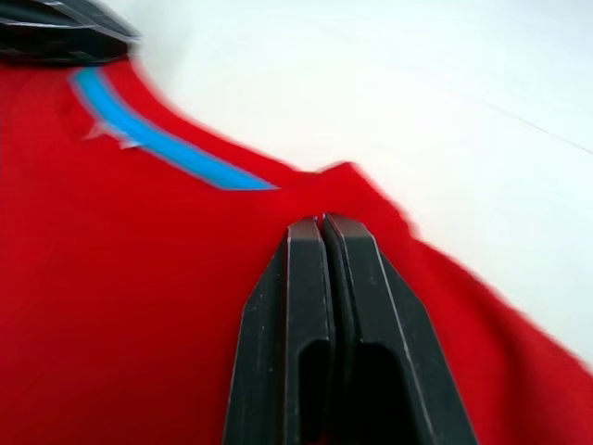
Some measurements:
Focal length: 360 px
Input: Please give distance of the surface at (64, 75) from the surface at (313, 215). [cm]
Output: About 12.4 cm.
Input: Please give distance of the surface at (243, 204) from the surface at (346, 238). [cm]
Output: About 5.1 cm.
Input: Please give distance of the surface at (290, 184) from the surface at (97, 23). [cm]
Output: About 10.8 cm.
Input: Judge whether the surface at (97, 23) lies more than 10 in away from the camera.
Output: Nope.
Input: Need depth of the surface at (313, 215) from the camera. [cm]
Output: About 10.8 cm.
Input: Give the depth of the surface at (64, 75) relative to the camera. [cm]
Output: About 14.8 cm.
